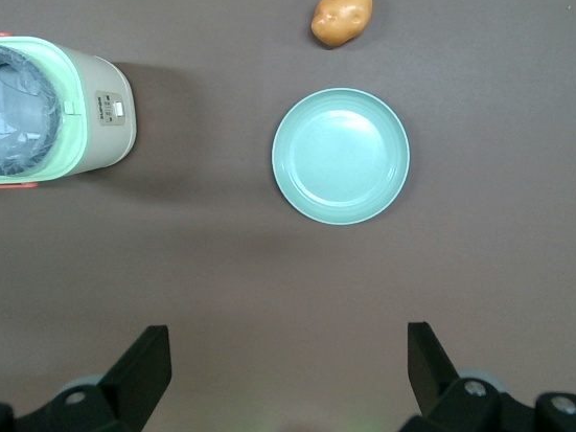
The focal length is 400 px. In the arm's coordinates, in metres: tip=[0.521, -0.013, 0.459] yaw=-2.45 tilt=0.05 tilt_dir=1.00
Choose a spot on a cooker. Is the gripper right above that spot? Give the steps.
Cooker: pixel (97, 134)
Spot straight below the gripper: (329, 173)
Gap right in the picture ≈ -0.274 m
Gap up in the picture ≈ 0.066 m
Picture right, in the arm's axes = (cos(yaw), sin(yaw)) = (cos(-2.45), sin(-2.45)) = (-0.770, -0.638)
Picture up, in the arm's axes = (-sin(yaw), cos(yaw)) = (0.638, -0.770)
Move = gap right · picture right + gap up · picture up = -0.274 · (-0.770, -0.638) + 0.066 · (0.638, -0.770) = (0.253, 0.124) m
Goal = tip + move = (0.521, -0.013) + (0.253, 0.124) = (0.774, 0.111) m
Distance to move = √(0.253² + 0.124²) = 0.282 m
Lined up (within 0.02 m)? 0.282 ≥ 0.02, so no
